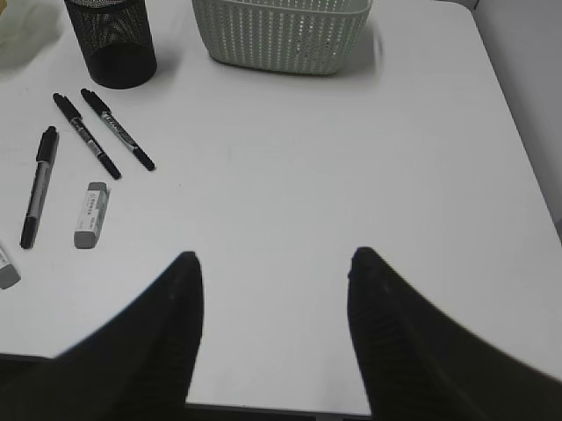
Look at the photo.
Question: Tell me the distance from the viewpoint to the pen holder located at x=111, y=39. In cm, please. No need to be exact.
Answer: Approximately 44 cm

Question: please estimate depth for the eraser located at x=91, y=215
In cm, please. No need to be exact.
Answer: Approximately 37 cm

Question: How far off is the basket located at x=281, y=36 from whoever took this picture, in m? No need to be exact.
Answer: Approximately 0.46 m

